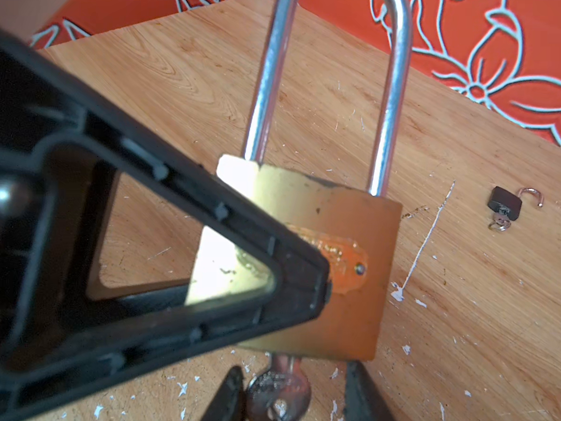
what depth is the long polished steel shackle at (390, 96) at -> 9.7 cm.
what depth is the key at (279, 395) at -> 9.4 cm.
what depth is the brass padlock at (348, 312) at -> 9.1 cm.
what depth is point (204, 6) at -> 59.7 cm.
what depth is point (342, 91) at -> 46.8 cm.
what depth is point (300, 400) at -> 9.5 cm.
